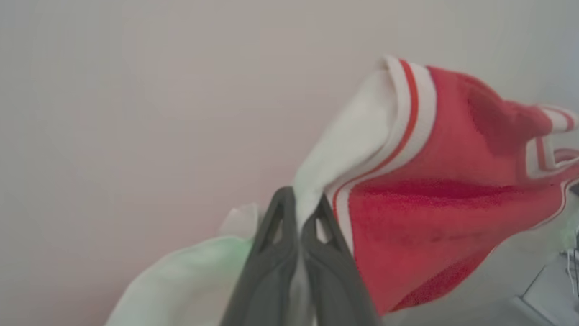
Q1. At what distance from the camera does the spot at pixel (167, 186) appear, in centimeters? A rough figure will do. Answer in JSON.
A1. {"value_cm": 28}

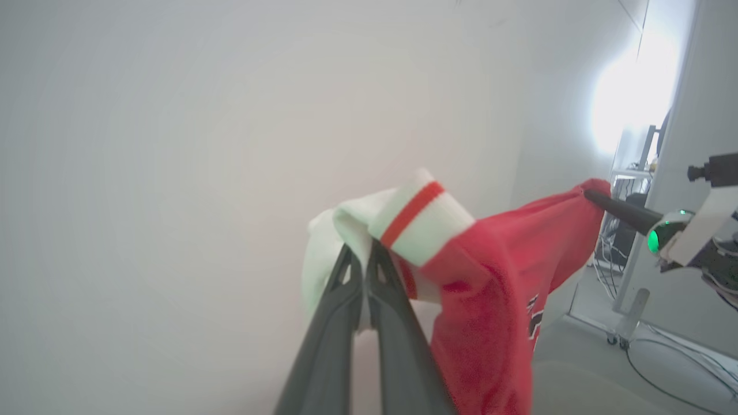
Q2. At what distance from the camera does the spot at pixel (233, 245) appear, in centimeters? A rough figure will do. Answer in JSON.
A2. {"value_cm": 26}

